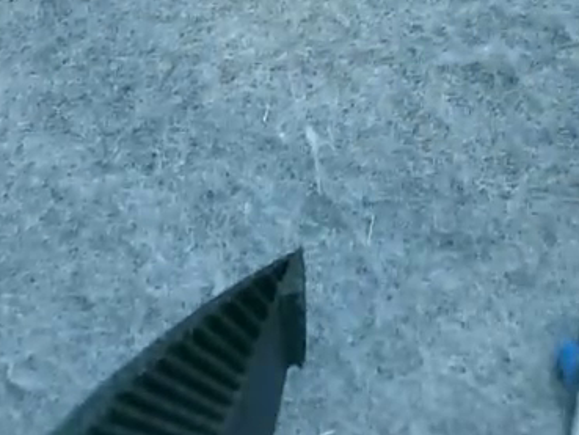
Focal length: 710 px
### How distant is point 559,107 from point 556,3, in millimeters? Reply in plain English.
The straight-line distance between point 556,3 and point 559,107 is 28 mm.

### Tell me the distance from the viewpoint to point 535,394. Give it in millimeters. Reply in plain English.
The camera sees point 535,394 at a depth of 152 mm.

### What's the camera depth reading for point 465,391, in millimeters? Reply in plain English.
The estimated depth of point 465,391 from the camera is 154 mm.

